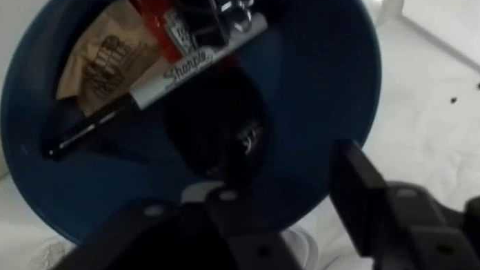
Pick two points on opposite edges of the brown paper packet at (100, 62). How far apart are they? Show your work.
True span ≈ 5.8 cm
Opposite edges: (57, 97), (145, 26)
Apparent span = √((145 - 57)² + (97 - 26)²) = 113 px
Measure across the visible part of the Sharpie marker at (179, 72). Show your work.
True span ≈ 13.2 cm
Opposite edges: (44, 156), (266, 20)
Apparent span = √((266 - 44)² + (156 - 20)²) = 260 px
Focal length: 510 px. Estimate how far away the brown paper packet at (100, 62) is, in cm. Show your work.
Depth = focal length × true span / apparent span = 510 × 5.8 / 113 = 26.2 cm
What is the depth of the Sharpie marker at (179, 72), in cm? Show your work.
Depth = focal length × true span / apparent span = 510 × 13.2 / 260 = 25.9 cm
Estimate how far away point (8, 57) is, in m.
0.261
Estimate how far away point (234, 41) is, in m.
0.265
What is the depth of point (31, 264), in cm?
34.5
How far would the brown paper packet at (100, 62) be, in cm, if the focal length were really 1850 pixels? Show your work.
Depth = focal length × true span / apparent span = 1850 × 5.8 / 113 = 95.0 cm
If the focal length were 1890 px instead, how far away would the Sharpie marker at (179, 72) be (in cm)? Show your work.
Depth = focal length × true span / apparent span = 1890 × 13.2 / 260 = 96.0 cm
